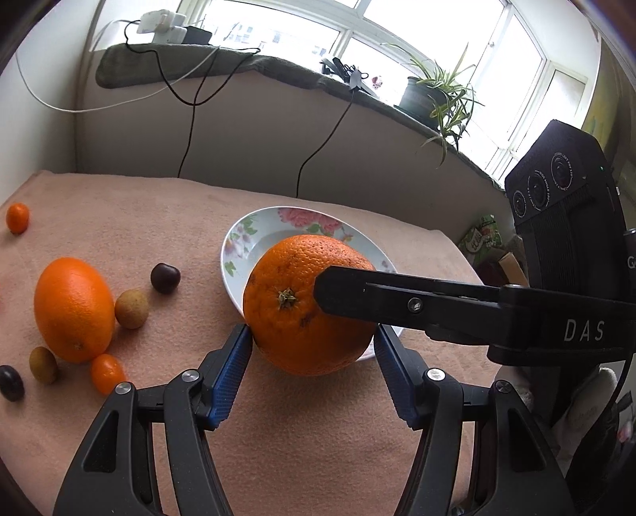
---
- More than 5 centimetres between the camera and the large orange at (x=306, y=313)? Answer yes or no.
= Yes.
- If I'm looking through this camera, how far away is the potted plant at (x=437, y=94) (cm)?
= 39.2
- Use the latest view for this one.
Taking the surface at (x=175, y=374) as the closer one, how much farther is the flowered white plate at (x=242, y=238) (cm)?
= 8.3
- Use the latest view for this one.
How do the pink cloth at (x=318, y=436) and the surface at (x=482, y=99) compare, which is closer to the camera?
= pink cloth at (x=318, y=436)
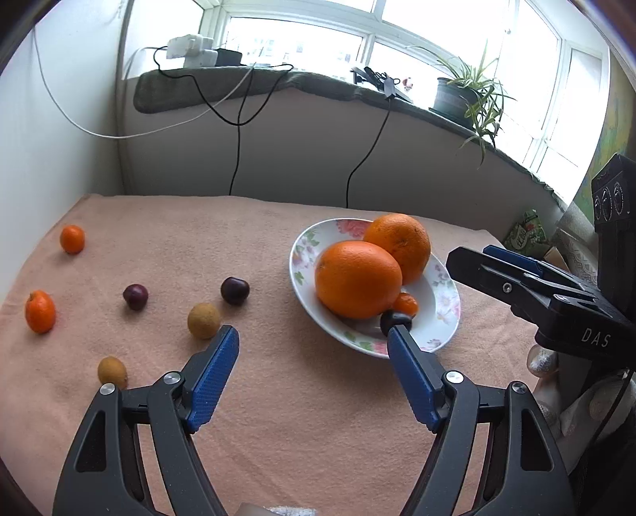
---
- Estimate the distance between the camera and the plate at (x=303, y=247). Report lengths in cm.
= 23.5
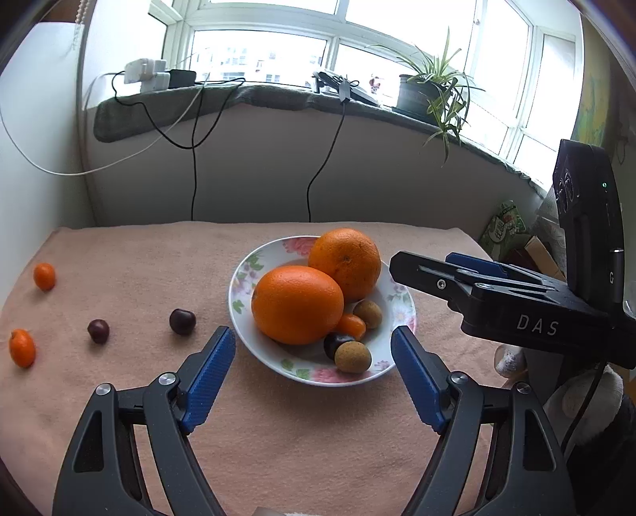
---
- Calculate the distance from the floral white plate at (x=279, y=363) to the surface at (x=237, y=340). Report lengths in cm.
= 5.6
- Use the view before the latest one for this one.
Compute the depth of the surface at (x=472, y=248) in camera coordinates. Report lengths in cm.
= 37.6
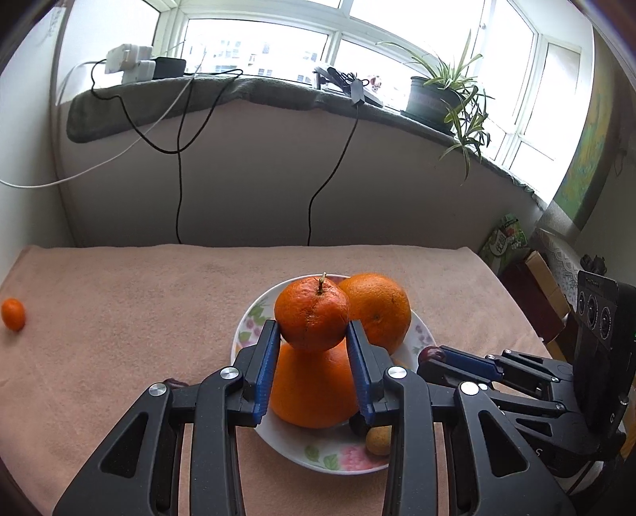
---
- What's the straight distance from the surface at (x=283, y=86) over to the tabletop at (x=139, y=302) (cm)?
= 34.0
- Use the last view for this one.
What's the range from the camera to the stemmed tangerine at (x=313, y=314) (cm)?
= 11.1
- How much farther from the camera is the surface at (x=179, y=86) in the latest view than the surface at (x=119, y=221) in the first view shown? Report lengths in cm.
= 4.2
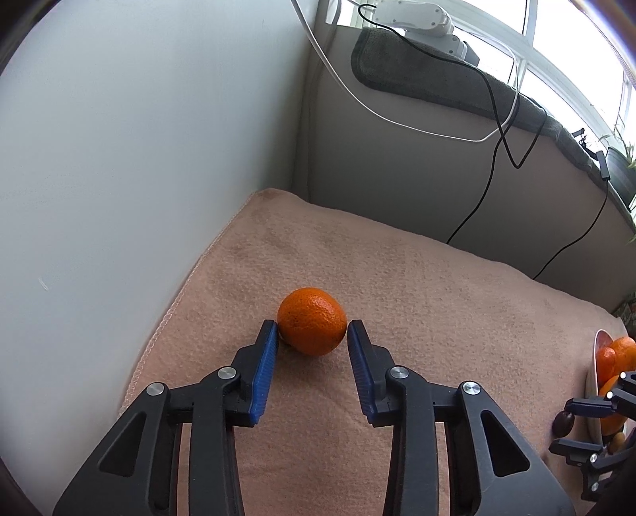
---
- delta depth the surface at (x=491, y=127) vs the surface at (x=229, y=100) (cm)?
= 10.0
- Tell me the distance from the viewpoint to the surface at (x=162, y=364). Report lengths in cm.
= 10.1
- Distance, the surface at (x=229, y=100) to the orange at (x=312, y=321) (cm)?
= 13.6
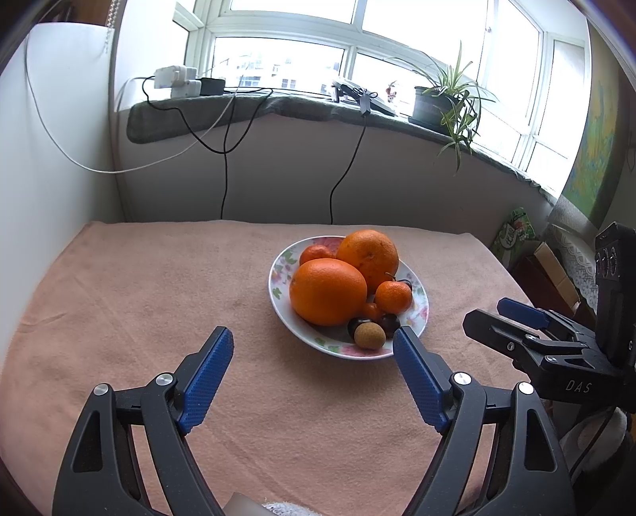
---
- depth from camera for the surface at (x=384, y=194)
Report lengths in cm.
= 54.1
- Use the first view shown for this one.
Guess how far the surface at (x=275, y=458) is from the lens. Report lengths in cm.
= 11.6
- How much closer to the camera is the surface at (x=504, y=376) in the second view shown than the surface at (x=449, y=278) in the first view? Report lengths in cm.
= 18.5
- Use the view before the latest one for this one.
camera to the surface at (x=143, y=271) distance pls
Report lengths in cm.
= 9.5
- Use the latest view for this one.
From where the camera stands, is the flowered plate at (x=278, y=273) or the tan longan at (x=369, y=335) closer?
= tan longan
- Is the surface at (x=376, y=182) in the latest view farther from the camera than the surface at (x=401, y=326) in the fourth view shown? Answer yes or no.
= Yes.
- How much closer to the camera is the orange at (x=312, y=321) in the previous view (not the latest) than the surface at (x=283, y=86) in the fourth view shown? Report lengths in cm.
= 17.7
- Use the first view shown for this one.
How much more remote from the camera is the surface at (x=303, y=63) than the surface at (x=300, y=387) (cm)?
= 72.1
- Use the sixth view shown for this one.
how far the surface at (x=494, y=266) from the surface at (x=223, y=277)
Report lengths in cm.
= 49.1
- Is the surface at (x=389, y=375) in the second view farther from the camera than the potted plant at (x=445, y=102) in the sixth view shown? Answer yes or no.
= No.
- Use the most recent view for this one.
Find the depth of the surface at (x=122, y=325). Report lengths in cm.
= 19.5
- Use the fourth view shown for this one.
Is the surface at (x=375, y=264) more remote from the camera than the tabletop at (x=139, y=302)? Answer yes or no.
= Yes.
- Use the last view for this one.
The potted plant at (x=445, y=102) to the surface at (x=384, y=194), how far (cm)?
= 28.3
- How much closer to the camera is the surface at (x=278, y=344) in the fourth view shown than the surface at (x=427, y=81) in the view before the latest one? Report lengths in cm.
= 9.8
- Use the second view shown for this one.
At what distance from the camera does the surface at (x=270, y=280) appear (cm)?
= 23.1
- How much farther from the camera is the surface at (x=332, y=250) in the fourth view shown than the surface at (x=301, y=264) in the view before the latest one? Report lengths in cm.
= 16.2
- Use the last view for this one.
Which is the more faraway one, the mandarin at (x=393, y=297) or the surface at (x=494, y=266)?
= surface at (x=494, y=266)
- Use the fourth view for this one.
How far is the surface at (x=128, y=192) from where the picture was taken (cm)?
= 30.6
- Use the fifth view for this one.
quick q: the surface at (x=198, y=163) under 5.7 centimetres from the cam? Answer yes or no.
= No.
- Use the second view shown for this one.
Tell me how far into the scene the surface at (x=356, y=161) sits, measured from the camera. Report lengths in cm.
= 45.2
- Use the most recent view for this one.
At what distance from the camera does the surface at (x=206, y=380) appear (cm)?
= 7.8
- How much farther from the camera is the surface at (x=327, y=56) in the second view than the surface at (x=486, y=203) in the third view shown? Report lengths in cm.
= 21.1
